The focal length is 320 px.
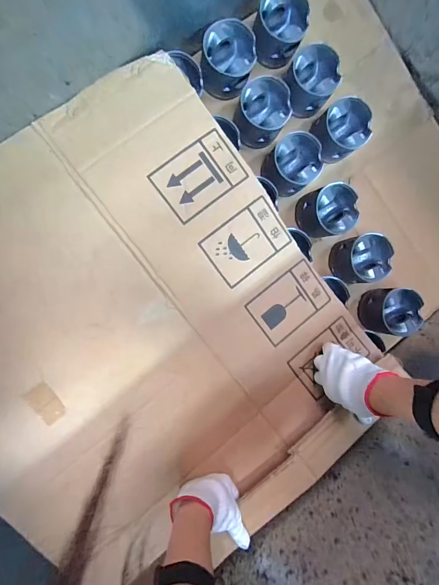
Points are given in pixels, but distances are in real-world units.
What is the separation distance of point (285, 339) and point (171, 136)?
1.216 ft

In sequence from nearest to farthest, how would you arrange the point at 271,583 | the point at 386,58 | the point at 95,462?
the point at 271,583
the point at 95,462
the point at 386,58

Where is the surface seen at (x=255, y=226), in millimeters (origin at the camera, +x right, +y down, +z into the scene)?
(57, -106, 512)

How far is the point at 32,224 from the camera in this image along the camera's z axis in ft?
1.473

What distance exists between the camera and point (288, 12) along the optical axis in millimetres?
546

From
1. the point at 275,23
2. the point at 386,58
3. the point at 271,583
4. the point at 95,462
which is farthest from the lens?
the point at 386,58

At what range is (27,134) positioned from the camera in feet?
1.514

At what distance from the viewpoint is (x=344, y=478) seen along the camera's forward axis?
1.604ft

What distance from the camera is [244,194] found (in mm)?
505

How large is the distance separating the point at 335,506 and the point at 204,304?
0.349 m

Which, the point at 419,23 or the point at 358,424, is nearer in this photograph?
the point at 358,424

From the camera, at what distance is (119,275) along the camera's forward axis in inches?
18.64

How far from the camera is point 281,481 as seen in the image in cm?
50.2

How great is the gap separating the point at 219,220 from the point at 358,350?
1.104 ft

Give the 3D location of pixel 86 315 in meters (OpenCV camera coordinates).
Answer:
(-0.193, 0.033, 0.464)

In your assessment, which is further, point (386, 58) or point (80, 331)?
point (386, 58)

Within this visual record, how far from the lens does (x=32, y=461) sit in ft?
1.575

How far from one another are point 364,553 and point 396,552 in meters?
0.038

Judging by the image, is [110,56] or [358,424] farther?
[358,424]

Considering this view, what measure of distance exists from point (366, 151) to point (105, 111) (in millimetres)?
488

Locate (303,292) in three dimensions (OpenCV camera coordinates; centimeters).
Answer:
(14.3, 0.0, 54.3)

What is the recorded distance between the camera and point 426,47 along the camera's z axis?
0.591 m

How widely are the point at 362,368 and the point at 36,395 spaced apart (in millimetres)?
477
